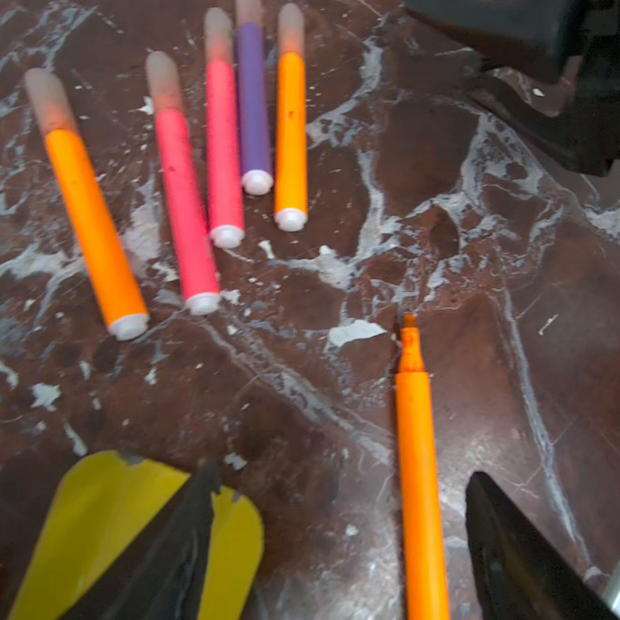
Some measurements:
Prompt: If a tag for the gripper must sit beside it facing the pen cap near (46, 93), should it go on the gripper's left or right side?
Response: left

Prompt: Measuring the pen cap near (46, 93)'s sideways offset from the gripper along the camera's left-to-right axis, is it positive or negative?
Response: negative

